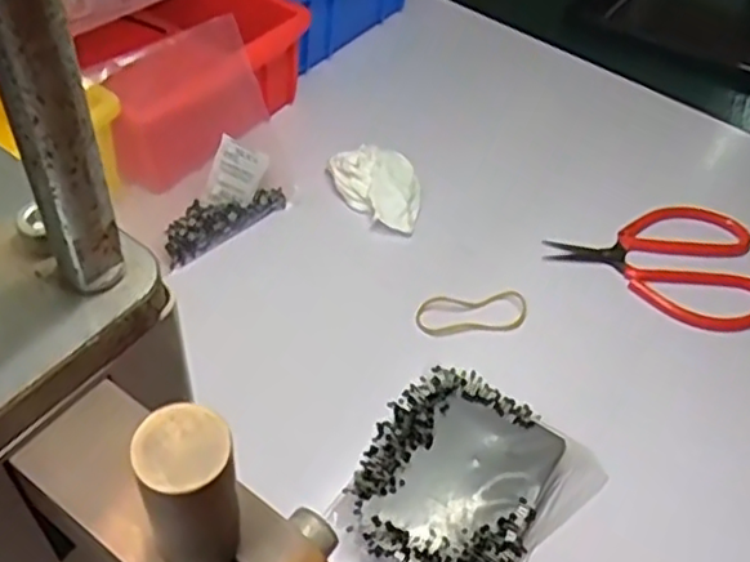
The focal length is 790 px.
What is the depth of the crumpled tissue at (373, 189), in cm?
43.4
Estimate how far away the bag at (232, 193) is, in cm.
40.5
